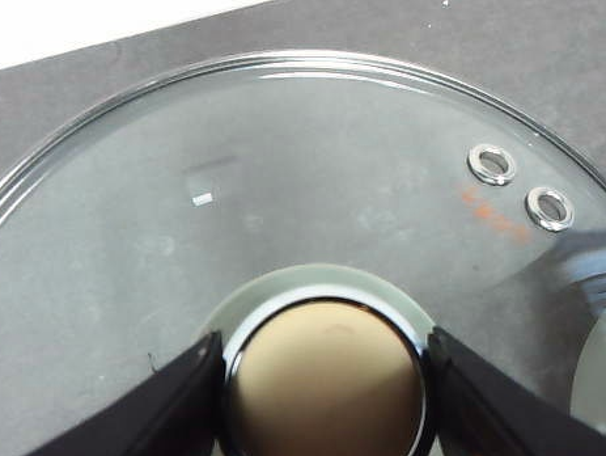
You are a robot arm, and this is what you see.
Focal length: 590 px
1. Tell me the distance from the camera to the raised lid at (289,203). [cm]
Approximately 47.1 cm.
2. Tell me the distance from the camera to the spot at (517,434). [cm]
Approximately 8.4 cm.
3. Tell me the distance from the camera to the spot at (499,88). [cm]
Approximately 49.7 cm.
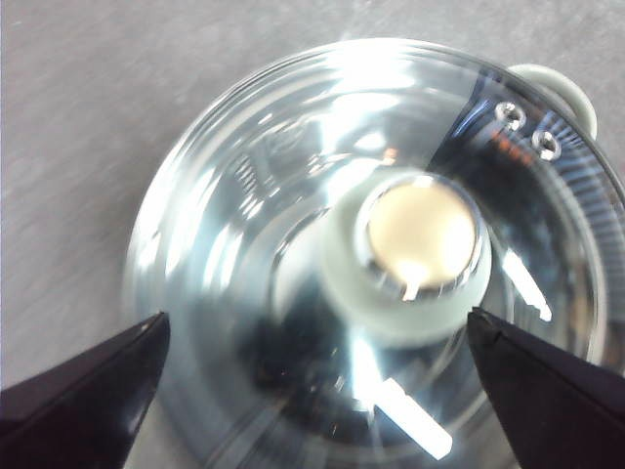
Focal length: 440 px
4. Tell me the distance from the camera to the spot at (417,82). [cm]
Approximately 24.0 cm.
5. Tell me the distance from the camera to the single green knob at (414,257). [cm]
Approximately 15.7 cm.
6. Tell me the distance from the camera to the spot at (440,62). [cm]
Approximately 23.4 cm.
